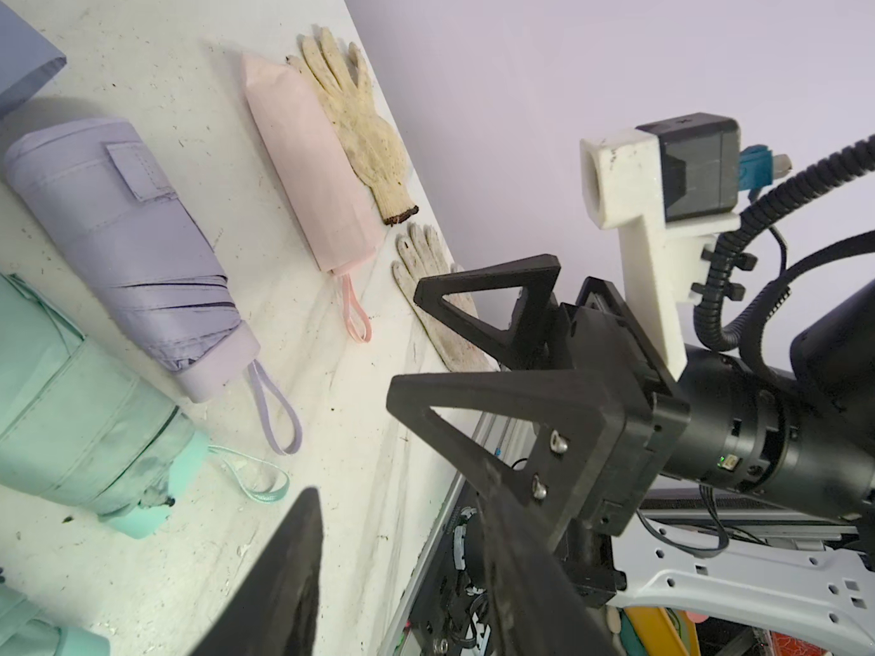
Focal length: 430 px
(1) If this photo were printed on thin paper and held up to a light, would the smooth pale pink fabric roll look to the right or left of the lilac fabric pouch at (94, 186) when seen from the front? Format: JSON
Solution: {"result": "right"}
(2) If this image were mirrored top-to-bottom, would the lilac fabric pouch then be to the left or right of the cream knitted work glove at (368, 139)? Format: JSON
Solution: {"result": "left"}
